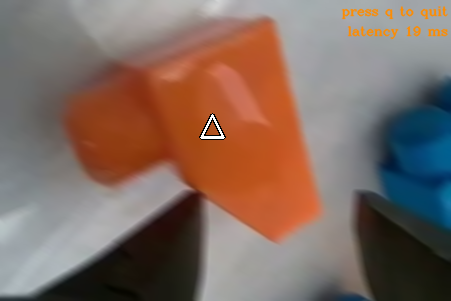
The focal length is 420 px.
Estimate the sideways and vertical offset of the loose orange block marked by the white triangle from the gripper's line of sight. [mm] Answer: Correction is 16 mm left and 23 mm up.
